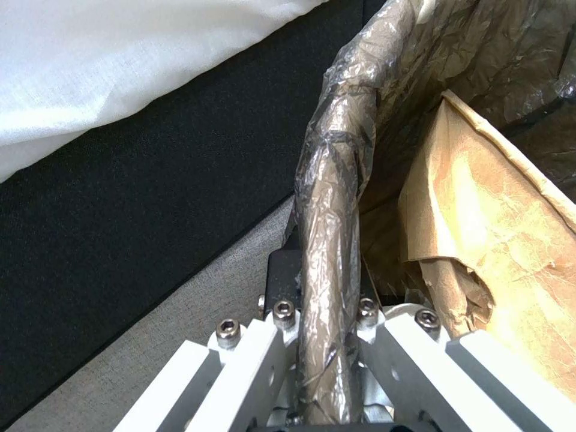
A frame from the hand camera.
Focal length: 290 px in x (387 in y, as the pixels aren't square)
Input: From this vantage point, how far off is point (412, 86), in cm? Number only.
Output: 16.4
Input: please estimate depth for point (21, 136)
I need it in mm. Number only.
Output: 155
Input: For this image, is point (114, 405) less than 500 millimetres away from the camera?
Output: Yes.
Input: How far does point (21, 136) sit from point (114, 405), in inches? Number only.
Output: 11.5
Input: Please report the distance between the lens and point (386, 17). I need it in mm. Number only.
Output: 126
